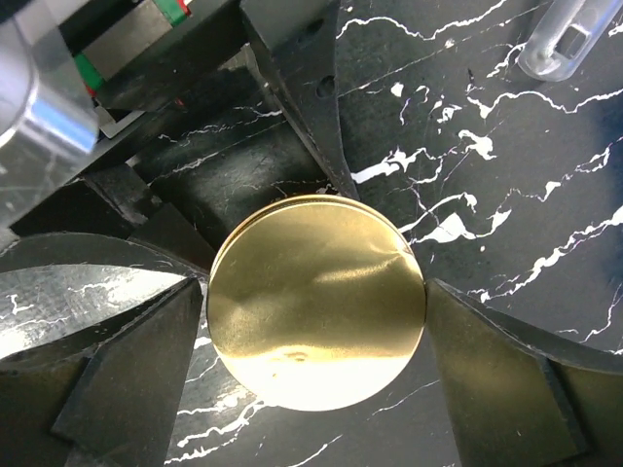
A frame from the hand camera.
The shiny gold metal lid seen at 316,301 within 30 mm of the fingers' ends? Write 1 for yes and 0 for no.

1

